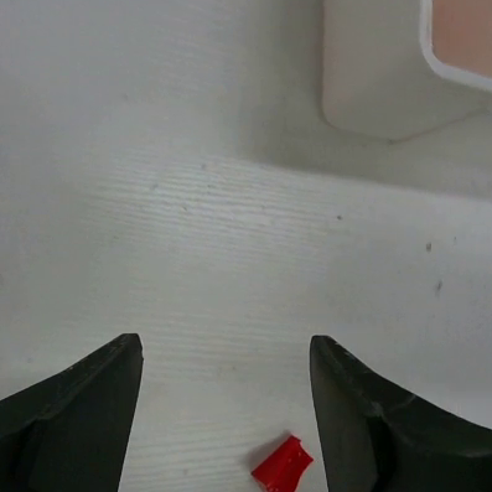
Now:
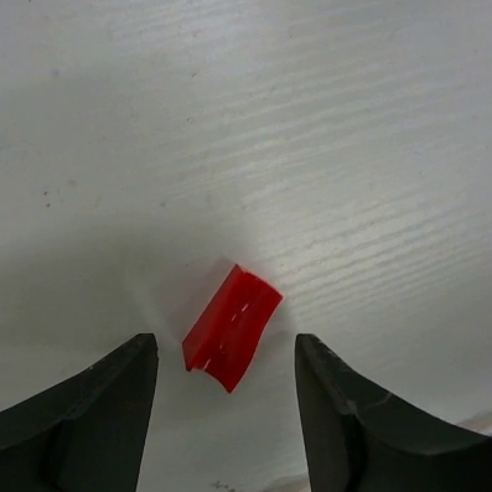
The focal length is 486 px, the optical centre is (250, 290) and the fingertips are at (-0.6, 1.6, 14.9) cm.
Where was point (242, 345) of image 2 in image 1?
[288, 480]
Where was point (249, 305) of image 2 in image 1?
[293, 459]
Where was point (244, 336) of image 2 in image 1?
[290, 475]
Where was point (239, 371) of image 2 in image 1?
out of view
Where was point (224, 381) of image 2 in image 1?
out of view
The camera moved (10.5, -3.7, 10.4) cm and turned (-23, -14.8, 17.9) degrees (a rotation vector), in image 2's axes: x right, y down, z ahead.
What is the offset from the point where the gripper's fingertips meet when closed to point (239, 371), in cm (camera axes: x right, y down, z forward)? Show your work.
Same point in image 1: out of view, so can't triangulate
Depth by eye ~ 14.4 cm
Right of the camera = (x - centre x) * depth / focal length = (239 - 250) * 14.4 / 486 = -0.3 cm
Down from the camera = (y - centre y) * depth / focal length = (371 - 290) * 14.4 / 486 = 2.4 cm
Offset = (right, down, depth) - fingertips = (-0.3, 2.4, 14.4) - (-0.6, 1.6, 14.9) = (0.3, 0.8, -0.5) cm
Between the fingers? yes
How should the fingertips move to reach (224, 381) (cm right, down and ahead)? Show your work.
Same point in image 1: out of view, so can't triangulate
Depth by eye ~ 14.4 cm
Right of the camera = (x - centre x) * depth / focal length = (224 - 250) * 14.4 / 486 = -0.8 cm
Down from the camera = (y - centre y) * depth / focal length = (381 - 290) * 14.4 / 486 = 2.7 cm
Offset = (right, down, depth) - fingertips = (-0.8, 2.7, 14.4) - (-0.6, 1.6, 14.9) = (-0.2, 1.1, -0.5) cm
Between the fingers? yes
